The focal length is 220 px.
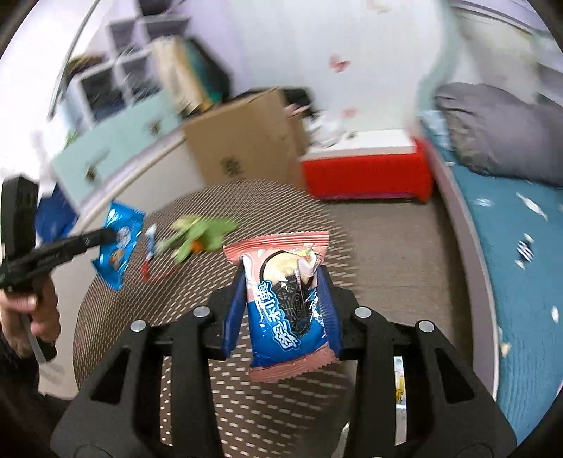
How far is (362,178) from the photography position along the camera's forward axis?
1.217 meters

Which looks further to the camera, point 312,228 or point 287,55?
point 287,55

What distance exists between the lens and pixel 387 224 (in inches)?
46.41

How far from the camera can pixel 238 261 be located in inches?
4.72

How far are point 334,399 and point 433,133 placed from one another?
1.363m

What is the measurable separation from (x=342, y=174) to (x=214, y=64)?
43.31 inches

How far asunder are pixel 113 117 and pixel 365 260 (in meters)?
1.430

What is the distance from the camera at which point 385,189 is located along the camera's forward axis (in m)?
1.209

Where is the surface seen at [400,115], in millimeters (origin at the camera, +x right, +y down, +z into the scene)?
(786, -678, 1182)

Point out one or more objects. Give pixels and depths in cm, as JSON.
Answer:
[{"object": "pink-and-blue cookie wrapper", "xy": [285, 303], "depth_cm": 10.3}]

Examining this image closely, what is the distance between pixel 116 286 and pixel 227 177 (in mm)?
935

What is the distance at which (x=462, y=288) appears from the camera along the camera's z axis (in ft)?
2.332

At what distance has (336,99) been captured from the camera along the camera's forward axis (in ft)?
4.165

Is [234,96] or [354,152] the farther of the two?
[234,96]

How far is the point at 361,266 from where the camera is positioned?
40.34 inches

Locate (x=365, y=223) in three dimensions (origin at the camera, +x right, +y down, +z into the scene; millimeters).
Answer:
(496, 40, 1238)

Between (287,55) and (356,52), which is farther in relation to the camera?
(287,55)

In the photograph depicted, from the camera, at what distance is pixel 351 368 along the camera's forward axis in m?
0.156
